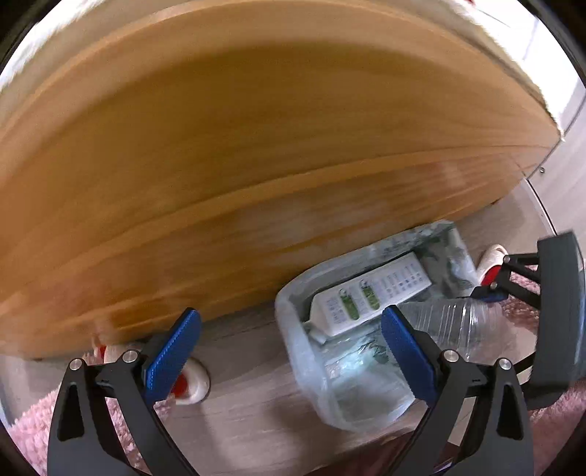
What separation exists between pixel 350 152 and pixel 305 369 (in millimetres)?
193

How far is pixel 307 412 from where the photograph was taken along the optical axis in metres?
0.33

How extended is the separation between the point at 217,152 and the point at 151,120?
0.095 ft

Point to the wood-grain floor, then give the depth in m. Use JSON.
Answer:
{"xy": [249, 409], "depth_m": 0.329}

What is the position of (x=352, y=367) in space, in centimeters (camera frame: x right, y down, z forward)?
(10.7, 20.7, 33.5)

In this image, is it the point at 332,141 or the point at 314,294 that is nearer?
the point at 332,141

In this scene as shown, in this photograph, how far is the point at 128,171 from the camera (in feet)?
0.21

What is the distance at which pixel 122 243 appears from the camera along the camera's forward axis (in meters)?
0.09

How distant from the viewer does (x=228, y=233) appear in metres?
0.13

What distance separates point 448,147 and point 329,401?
0.25 metres

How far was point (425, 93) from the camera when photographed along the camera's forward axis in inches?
3.00

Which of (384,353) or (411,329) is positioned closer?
(411,329)

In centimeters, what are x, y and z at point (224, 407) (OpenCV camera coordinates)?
(-12.1, 29.8, 32.8)

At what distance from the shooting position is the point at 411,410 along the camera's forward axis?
309 mm

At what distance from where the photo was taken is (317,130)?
83 mm

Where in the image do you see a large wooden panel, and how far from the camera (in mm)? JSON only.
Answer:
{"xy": [256, 147], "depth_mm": 81}

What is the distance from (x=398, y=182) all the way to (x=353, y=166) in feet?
0.18

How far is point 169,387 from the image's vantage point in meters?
0.07

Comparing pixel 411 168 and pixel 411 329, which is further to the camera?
pixel 411 168
